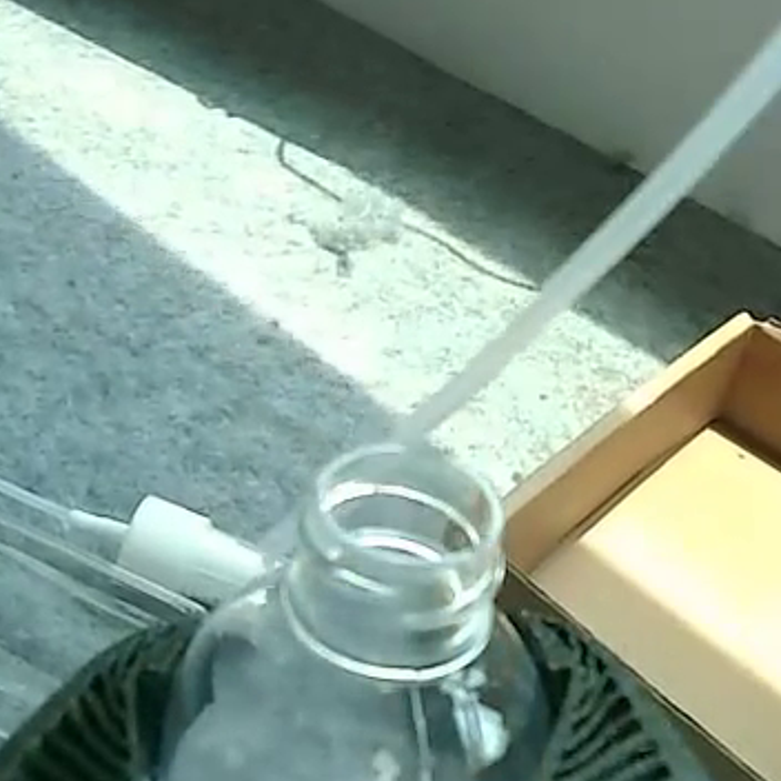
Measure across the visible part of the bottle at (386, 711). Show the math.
Actual size ≈ 4.1 cm
Opposite edges: (169, 711), (546, 711)
Size in pixels = 546 - 169 = 377 px
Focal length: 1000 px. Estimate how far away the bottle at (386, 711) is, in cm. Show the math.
Distance from the camera = focal length · actual size / size in pixels = 1000 · 4.1 / 377 = 10.9 cm
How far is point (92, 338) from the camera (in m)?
0.320
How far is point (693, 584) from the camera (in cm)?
29.0
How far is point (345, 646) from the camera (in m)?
0.103
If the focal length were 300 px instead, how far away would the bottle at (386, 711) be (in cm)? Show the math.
Distance from the camera = focal length · actual size / size in pixels = 300 · 4.1 / 377 = 3.3 cm
